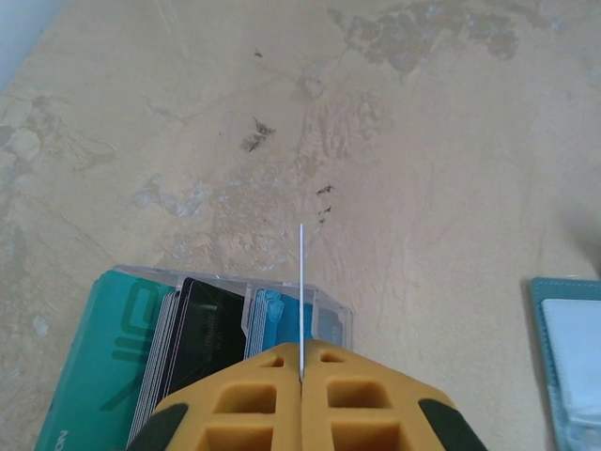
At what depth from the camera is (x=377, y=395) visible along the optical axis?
0.230 ft

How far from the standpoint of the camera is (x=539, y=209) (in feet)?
0.77

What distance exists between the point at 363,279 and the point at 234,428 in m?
0.18

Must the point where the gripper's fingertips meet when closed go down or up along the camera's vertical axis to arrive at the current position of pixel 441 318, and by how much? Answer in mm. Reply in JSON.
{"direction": "down", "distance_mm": 21}

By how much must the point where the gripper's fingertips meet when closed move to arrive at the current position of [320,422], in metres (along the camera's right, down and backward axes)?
(0.003, -0.003, 0.036)

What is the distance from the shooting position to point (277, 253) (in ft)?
0.79

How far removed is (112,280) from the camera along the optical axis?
0.17 m

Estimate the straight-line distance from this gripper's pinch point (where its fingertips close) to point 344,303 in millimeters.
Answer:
131

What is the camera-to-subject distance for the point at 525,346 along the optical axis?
0.20 m

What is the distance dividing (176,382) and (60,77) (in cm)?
34.6

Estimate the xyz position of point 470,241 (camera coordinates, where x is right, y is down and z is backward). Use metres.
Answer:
(0.110, 0.011, -0.231)

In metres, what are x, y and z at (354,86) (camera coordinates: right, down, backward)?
(0.048, -0.114, -0.306)

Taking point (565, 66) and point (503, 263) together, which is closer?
point (503, 263)

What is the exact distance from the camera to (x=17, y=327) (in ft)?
0.78

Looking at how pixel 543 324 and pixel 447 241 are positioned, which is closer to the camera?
pixel 543 324

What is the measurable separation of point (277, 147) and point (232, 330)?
156 mm

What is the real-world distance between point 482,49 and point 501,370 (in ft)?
0.85

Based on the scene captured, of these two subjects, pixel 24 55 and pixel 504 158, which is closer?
pixel 504 158

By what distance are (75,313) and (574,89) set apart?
396 mm

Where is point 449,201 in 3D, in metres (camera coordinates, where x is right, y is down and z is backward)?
(0.103, -0.015, -0.246)

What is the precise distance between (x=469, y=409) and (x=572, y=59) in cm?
28.6

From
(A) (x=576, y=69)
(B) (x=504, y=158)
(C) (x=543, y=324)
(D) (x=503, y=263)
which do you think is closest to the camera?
(C) (x=543, y=324)

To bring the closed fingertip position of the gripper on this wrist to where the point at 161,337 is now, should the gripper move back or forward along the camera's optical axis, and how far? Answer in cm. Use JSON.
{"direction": "forward", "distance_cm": 6.4}

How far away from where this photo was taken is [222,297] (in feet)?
0.58

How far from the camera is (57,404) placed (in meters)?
0.14

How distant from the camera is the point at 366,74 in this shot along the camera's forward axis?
0.31 meters

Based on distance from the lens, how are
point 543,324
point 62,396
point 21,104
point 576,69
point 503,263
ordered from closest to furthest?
point 62,396 < point 543,324 < point 503,263 < point 576,69 < point 21,104
